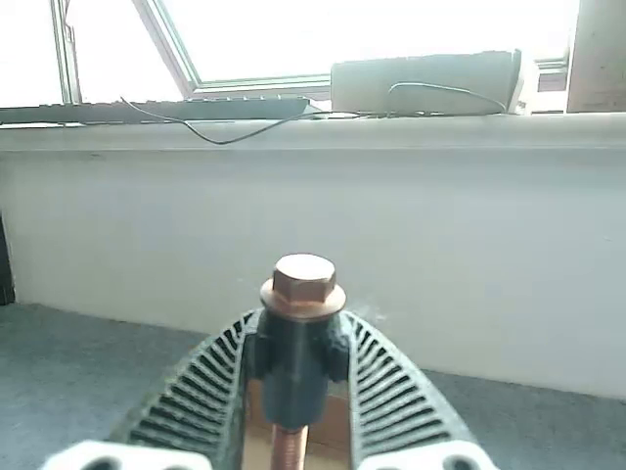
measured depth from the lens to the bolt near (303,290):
11cm.
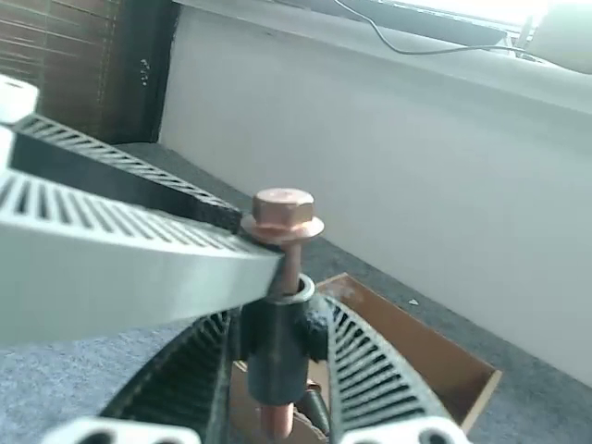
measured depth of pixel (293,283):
11cm.
